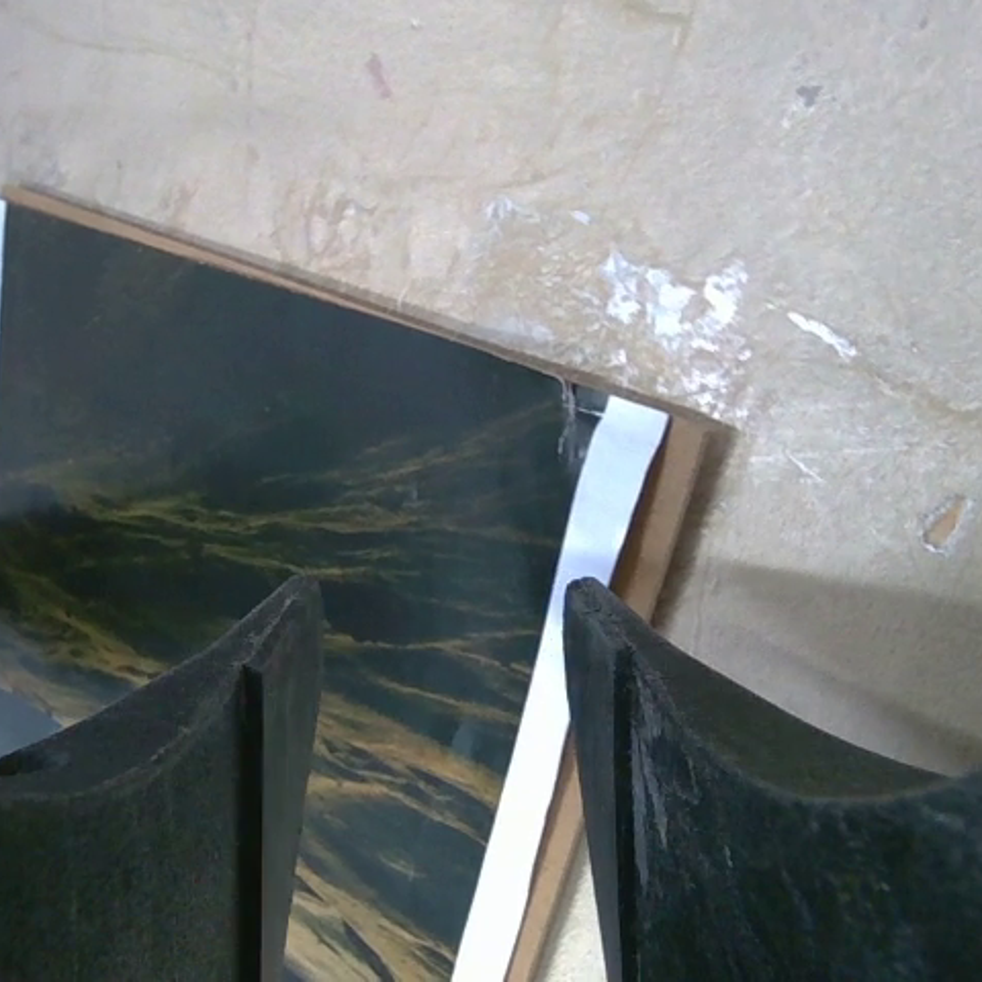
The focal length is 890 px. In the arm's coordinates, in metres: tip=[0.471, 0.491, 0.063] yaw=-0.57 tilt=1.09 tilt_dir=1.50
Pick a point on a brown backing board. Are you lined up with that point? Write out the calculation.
Brown backing board: pixel (684, 481)
Where the gripper would land, going straight down: (576, 580)
Error right in the picture: about 0.027 m
Error up in the picture: about 0.019 m
Picture right, in the arm's axes = (cos(yaw), sin(yaw)) = (cos(-0.57), sin(-0.57)) = (0.842, -0.540)
Picture up, in the arm's axes = (-sin(yaw), cos(yaw)) = (0.540, 0.842)
Move = error right * picture right + error up * picture up = 0.027 * (0.842, -0.540) + 0.019 * (0.540, 0.842) = (0.033, 0.001) m
Target = tip + move = (0.471, 0.491) + (0.033, 0.001) = (0.504, 0.492) m
Length of the move = sqrt(0.033^2 + 0.001^2) = 0.033 m
Lined up (within 0.02 m)? 0.033 >= 0.02, so no
